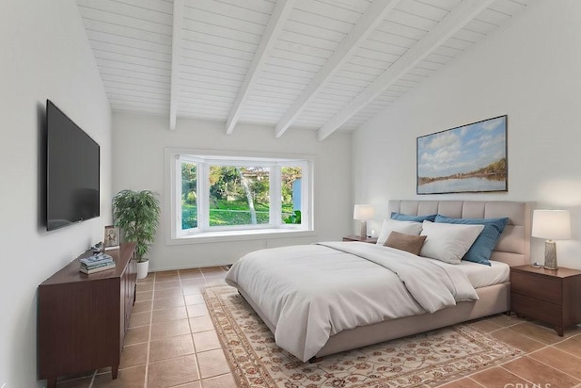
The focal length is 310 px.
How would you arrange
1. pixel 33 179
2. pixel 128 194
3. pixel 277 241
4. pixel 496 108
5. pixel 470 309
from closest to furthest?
pixel 33 179 < pixel 470 309 < pixel 496 108 < pixel 128 194 < pixel 277 241

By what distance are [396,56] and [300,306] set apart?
10.5ft

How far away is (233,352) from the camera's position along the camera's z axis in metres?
2.34

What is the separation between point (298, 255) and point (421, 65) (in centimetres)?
297

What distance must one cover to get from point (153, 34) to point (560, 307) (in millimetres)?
4441

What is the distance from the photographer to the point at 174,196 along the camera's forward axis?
4933 millimetres

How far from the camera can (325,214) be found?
5.93 m

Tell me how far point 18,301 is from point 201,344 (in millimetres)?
1352

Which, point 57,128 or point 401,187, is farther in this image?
point 401,187

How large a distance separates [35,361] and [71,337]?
20 centimetres

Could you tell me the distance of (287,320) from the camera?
2.12 m

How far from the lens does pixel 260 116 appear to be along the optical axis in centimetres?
507

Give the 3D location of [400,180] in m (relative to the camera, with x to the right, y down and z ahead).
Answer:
(1.72, -0.21, 4.79)

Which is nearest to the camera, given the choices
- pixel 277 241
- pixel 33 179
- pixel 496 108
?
pixel 33 179

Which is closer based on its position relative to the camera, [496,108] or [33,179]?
[33,179]

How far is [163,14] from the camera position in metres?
2.83

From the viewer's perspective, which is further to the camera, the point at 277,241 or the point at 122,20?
the point at 277,241

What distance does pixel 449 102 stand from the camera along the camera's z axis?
13.1ft

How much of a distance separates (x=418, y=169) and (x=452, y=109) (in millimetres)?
896

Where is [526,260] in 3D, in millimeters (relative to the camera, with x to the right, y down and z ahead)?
(2390, 673, 3139)

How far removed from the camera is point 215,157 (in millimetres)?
5426

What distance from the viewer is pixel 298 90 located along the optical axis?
436cm

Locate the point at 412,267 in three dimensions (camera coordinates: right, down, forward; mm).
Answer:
(1026, 623, 2594)
